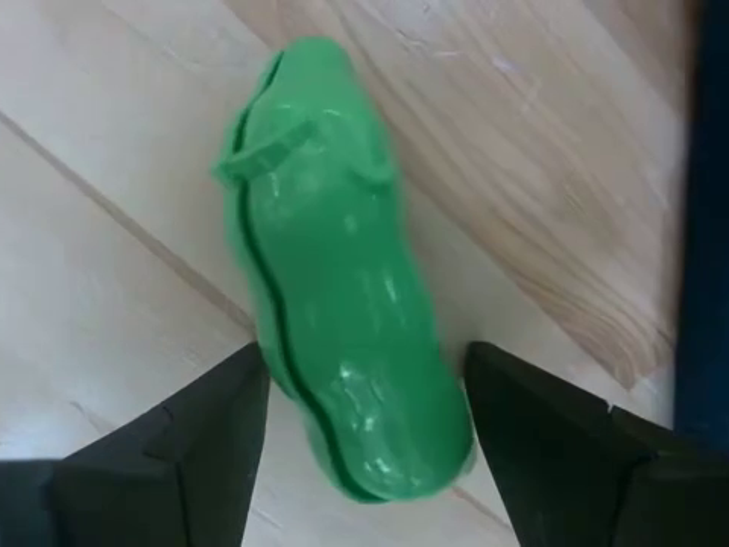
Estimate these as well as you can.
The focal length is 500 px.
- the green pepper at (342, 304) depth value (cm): 8.6
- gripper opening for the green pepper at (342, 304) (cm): 3.1
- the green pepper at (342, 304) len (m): 0.085
